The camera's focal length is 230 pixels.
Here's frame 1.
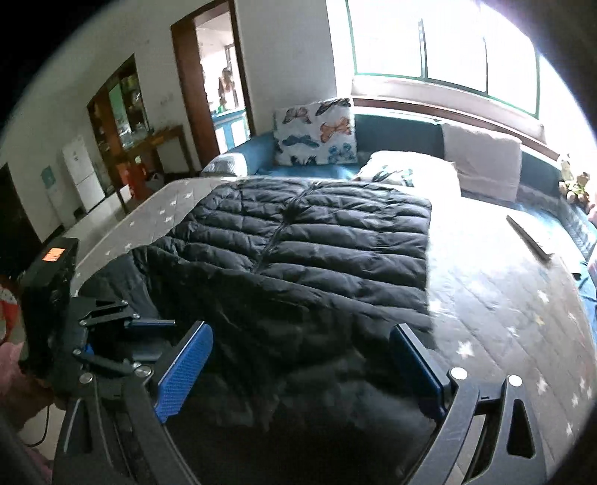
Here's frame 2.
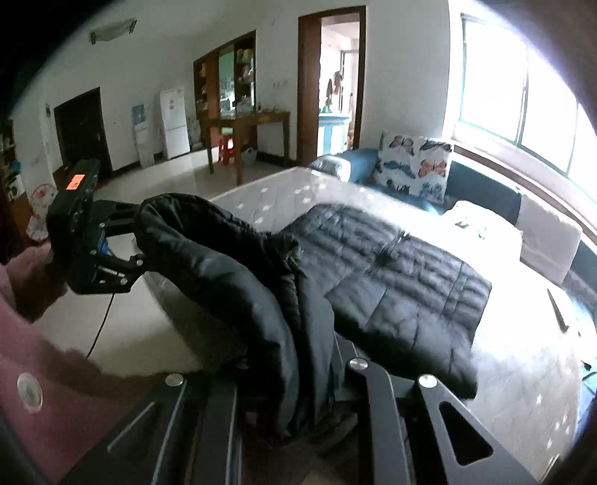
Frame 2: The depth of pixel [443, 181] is 4 feet.
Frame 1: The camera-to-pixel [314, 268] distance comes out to 1 foot.
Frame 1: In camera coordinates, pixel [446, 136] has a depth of 4 feet.
